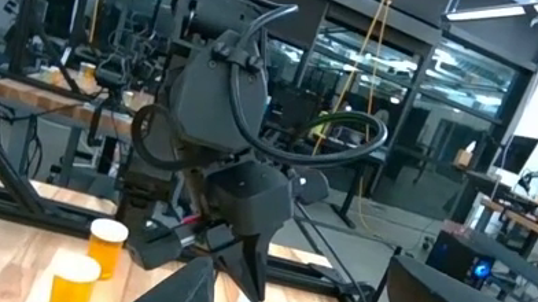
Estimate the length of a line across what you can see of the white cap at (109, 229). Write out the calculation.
Real size ~ 4.6 cm
Opposite edges: (90, 225), (126, 234)
Size in the image = sqrt((126 - 90)**2 + (234 - 225)**2) = 37 px
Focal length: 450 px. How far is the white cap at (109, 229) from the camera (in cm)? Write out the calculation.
Distance from the camera = focal length * real size / size in the image = 450 * 4.6 / 37 = 55.9 cm
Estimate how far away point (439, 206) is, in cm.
511.9
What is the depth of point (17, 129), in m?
1.642
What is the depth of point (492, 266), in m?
3.491
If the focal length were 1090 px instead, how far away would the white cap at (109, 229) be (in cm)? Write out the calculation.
Distance from the camera = focal length * real size / size in the image = 1090 * 4.6 / 37 = 135.5 cm
